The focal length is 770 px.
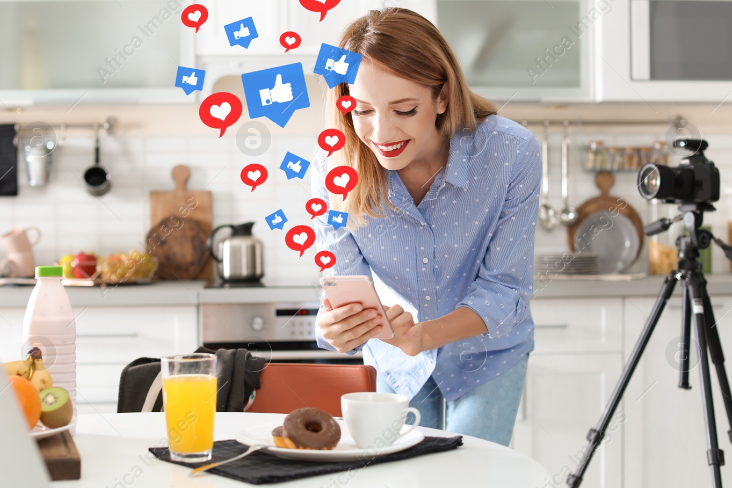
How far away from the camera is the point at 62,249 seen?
117 inches

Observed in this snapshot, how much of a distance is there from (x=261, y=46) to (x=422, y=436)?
6.59 feet

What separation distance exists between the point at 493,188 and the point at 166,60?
5.57ft

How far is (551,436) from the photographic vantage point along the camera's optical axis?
2515 millimetres

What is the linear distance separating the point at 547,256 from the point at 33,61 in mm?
1970

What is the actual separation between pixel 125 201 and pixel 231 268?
0.63 m

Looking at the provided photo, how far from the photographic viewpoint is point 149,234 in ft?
9.74

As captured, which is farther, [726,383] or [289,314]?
[289,314]

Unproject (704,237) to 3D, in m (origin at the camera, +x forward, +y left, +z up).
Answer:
(1.94, -0.85, 0.02)

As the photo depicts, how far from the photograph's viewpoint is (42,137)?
9.73 ft

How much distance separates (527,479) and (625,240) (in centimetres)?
238

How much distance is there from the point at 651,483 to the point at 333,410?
163cm

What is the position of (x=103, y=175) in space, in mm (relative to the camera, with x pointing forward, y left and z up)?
(2934, 1000, 260)

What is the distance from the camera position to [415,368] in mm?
1452

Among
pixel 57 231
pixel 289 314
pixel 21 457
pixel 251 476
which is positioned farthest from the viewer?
pixel 57 231

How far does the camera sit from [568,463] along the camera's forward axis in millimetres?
2513

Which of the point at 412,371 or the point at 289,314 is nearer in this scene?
the point at 412,371

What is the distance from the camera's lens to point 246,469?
0.83m

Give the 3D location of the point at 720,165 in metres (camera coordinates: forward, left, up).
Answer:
(3.11, -1.43, 0.32)

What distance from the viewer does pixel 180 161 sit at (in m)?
3.01

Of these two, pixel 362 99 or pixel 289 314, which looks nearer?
pixel 362 99

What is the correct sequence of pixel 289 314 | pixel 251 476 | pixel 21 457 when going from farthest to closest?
pixel 289 314
pixel 251 476
pixel 21 457

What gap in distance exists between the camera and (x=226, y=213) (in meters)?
3.02
